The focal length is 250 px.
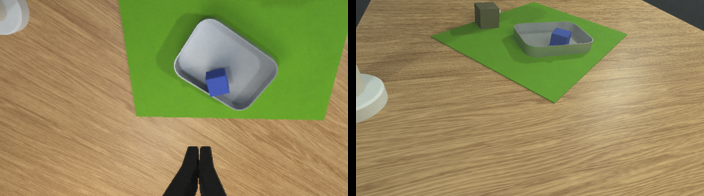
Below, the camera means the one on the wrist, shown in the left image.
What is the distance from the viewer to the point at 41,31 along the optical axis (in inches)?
19.21

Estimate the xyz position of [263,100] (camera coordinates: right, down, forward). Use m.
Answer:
(0.178, 0.005, 0.482)

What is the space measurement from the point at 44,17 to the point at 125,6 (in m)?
0.147

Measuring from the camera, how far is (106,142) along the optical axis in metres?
0.593

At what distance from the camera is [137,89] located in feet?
1.684

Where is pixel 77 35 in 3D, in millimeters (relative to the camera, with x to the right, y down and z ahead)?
(-165, -111, 481)

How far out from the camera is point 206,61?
1.507ft

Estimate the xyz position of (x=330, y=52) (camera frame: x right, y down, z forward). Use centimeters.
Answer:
(28.0, -8.1, 41.8)

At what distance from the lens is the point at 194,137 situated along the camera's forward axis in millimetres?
552

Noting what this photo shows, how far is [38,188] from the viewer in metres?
0.697

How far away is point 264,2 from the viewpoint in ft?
1.310

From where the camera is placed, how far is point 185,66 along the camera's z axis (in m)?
0.471

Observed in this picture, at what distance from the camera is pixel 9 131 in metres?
0.615
